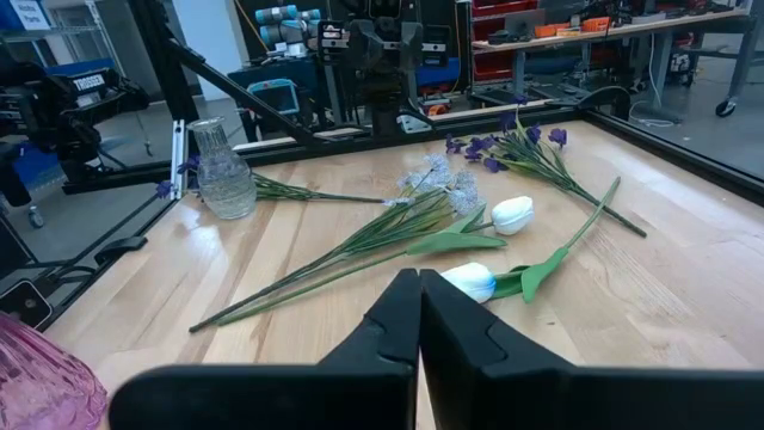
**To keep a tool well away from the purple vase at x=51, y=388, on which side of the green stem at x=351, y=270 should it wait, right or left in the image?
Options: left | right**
right

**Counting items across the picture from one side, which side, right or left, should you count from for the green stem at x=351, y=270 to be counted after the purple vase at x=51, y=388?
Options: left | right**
left

